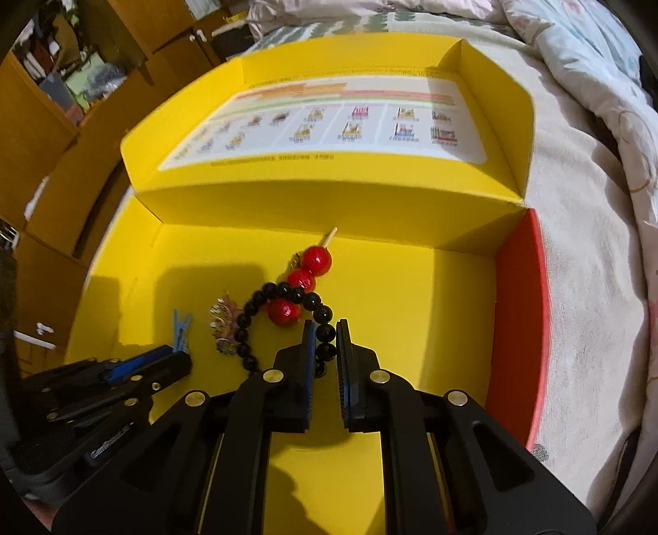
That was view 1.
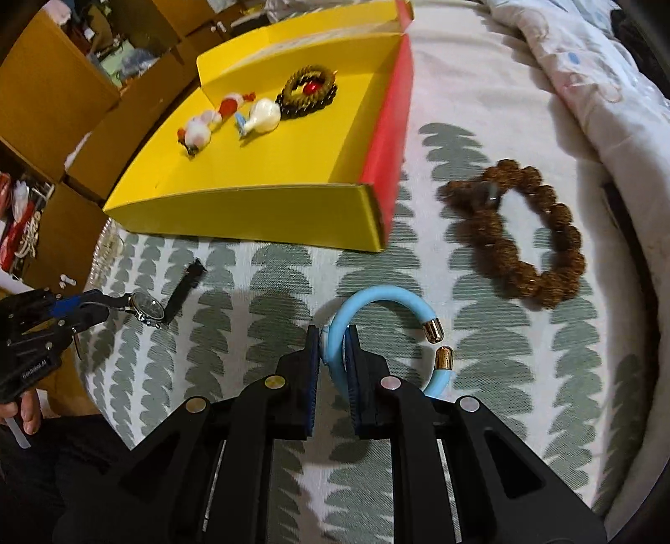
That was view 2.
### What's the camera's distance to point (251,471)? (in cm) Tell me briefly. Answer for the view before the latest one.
Depth: 3.9 centimetres.

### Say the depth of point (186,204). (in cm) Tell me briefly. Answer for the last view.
It's 15.7 centimetres away.

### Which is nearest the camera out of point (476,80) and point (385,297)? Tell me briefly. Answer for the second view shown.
Point (385,297).

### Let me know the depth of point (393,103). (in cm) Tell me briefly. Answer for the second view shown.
I'd estimate 12.7 centimetres.

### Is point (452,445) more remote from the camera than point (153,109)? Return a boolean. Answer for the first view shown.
false

